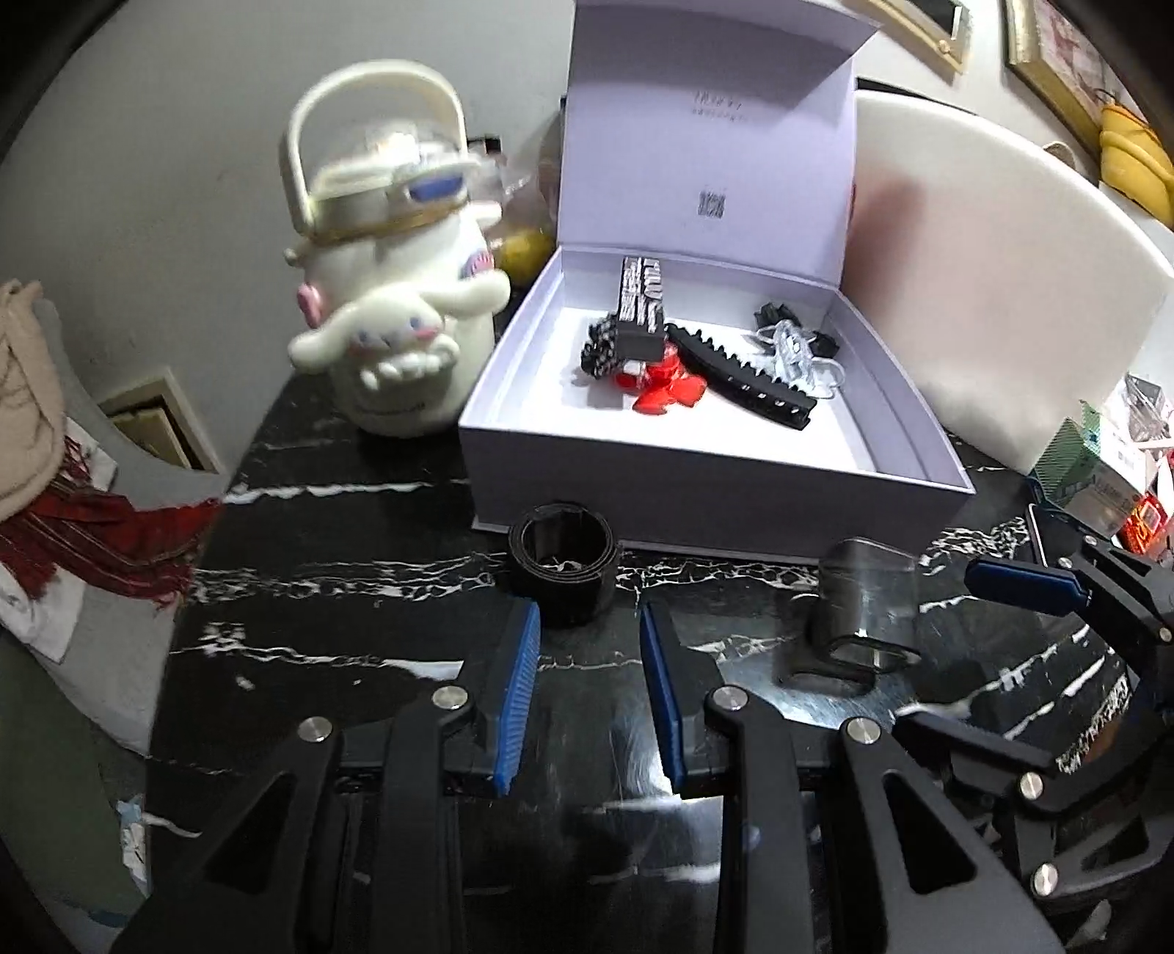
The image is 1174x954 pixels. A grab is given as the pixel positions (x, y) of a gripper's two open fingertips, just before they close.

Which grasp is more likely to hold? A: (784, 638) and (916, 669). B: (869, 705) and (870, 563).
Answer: A

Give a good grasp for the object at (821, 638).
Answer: [[759, 626], [926, 622]]

